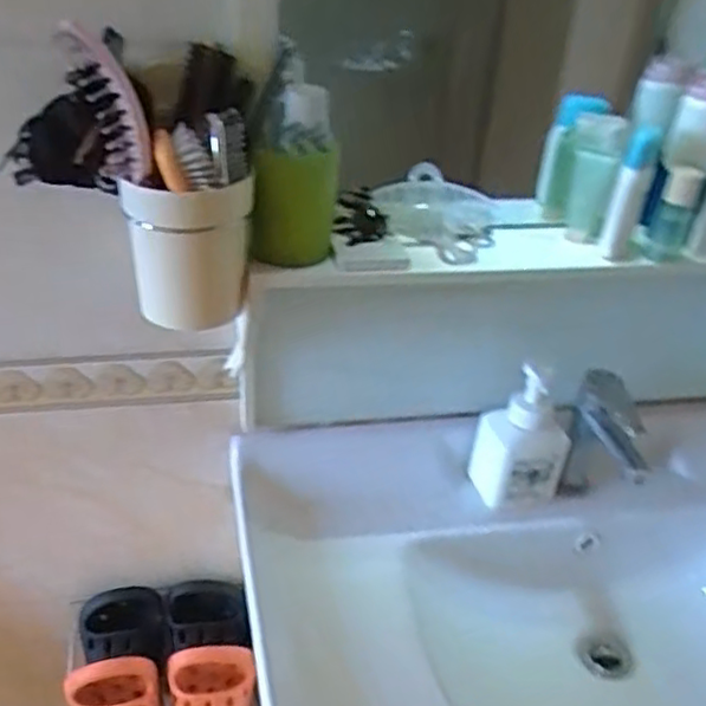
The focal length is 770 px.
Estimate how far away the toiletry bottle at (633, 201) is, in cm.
73.8
